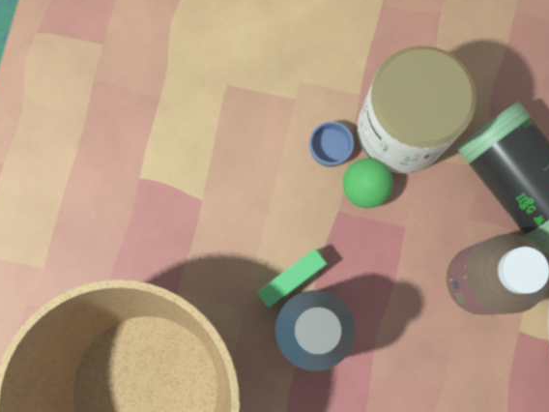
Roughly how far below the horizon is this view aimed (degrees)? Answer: around 82 degrees
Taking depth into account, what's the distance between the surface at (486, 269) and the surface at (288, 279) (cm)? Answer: around 15.3cm
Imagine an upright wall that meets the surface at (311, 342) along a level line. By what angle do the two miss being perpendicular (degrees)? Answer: around 0 degrees
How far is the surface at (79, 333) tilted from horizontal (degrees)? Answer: around 78 degrees
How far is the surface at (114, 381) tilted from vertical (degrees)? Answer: around 90 degrees
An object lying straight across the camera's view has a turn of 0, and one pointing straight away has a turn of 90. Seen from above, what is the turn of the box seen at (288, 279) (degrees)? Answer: around 37 degrees
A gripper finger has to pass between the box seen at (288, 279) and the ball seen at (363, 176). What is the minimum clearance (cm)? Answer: around 4.7cm
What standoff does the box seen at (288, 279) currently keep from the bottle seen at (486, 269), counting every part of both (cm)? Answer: around 9.7cm
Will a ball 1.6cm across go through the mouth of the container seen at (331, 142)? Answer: yes
